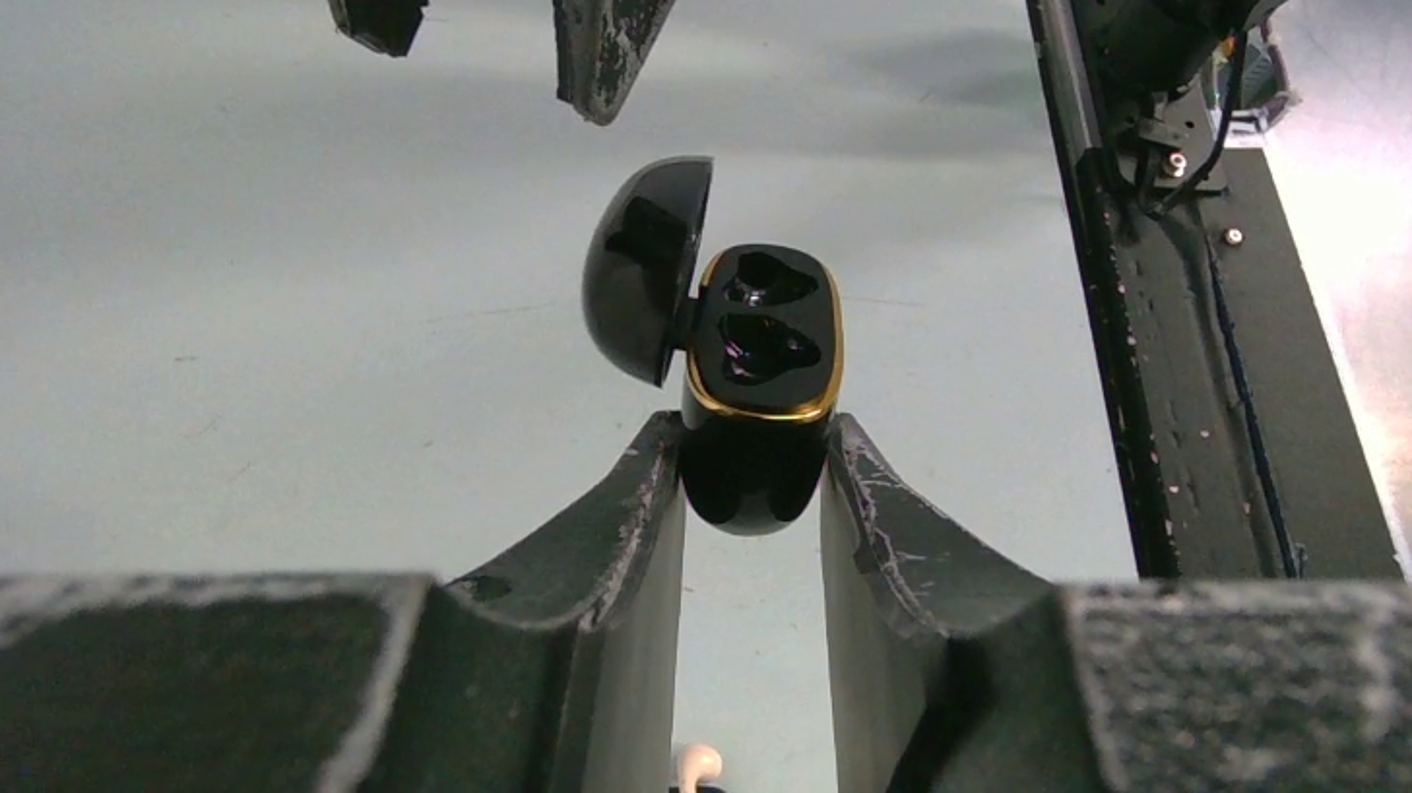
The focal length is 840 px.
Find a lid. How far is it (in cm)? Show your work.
Position in the image: (646, 260)
Edge pixels: (585, 257), (691, 273)
Size in pixels = √((691 − 585)² + (273 − 257)²) = 107 px
Actual size ≈ 1.5 cm
Distance from the camera = focal length × actual size / size in pixels = 840 × 1.5 / 107 = 11.8 cm
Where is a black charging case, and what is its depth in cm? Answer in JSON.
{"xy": [765, 338], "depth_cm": 12.0}
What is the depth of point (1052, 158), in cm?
51.6
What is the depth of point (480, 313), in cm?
42.8
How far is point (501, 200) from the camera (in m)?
0.458
